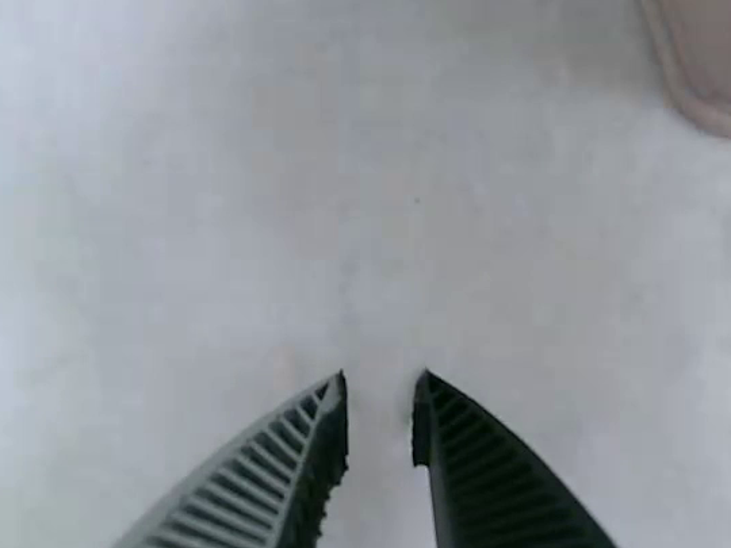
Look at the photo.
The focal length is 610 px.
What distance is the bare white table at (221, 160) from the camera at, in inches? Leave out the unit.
7
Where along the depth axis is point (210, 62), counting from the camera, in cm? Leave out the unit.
17
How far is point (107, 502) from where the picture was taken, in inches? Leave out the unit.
7
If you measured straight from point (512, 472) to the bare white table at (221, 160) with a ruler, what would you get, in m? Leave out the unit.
0.11
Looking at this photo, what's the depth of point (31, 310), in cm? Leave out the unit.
17
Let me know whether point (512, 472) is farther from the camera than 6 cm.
yes
